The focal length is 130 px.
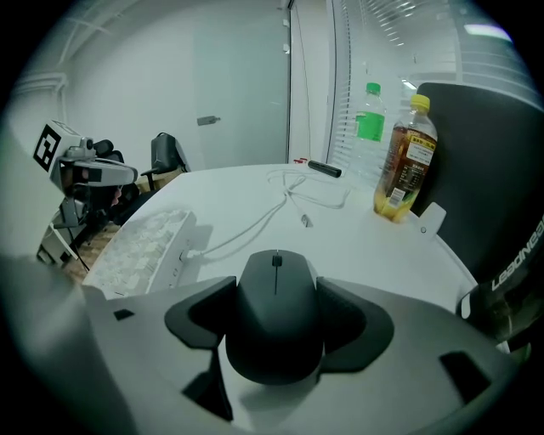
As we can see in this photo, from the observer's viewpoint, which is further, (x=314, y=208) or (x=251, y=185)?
(x=251, y=185)

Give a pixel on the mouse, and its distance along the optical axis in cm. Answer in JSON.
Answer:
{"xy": [275, 311], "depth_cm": 7.7}

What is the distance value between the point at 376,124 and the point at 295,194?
0.731ft

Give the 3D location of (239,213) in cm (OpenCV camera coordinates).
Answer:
(-5.6, -0.2, 19.9)

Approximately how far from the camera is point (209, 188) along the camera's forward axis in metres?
0.28

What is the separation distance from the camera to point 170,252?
0.10 meters

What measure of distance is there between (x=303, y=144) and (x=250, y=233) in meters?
1.74

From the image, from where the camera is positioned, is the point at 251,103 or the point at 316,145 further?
the point at 316,145

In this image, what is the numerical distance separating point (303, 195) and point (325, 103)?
5.967 ft

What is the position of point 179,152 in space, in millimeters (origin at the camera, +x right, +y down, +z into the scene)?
(-1228, -811, 1343)

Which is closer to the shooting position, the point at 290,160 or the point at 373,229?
the point at 373,229

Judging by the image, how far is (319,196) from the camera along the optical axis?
9.72 inches

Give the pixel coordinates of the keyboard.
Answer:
(140,242)

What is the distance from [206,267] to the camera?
0.12 m

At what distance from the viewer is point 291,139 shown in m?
1.33

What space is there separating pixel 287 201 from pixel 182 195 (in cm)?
23.8

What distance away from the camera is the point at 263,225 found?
177mm

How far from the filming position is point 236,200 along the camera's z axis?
23.2cm

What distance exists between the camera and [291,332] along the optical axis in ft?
0.22
